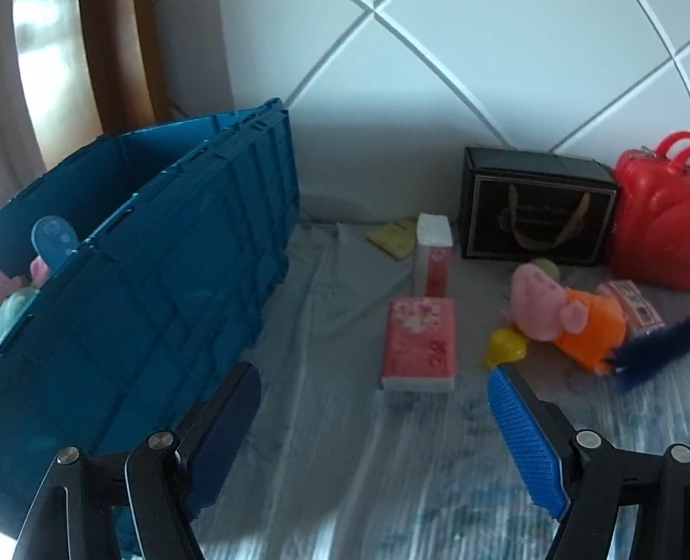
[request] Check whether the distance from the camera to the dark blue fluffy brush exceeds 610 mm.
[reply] no
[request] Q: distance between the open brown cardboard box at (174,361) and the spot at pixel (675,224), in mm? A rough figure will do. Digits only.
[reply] open brown cardboard box not found
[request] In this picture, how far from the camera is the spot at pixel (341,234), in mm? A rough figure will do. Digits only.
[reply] 720
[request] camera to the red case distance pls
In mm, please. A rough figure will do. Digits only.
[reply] 398
